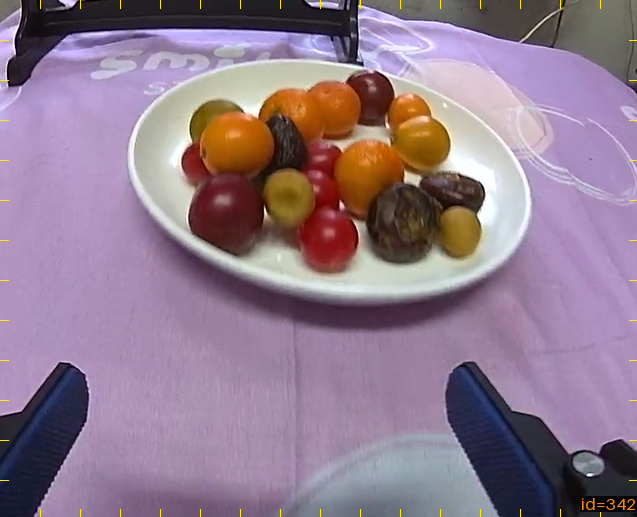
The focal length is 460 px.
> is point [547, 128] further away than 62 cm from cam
no
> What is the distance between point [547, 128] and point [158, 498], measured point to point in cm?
43.6
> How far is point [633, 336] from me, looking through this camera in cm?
24.5
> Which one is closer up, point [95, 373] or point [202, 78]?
point [95, 373]
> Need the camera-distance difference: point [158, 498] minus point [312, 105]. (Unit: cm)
-13.4
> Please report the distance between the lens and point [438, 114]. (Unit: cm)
35.2
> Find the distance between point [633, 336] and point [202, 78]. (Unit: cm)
36.0
